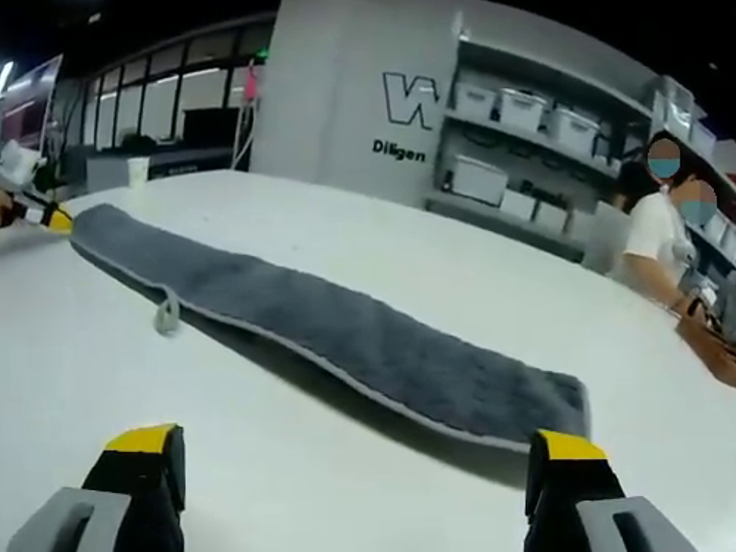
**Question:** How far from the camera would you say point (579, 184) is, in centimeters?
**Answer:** 209.2 cm

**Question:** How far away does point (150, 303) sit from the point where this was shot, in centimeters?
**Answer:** 25.7 cm

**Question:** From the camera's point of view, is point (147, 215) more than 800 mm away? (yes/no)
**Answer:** No

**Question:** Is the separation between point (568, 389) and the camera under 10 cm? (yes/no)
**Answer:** No

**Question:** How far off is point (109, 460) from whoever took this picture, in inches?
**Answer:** 2.3 in

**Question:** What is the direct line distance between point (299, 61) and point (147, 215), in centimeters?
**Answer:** 248.8 cm

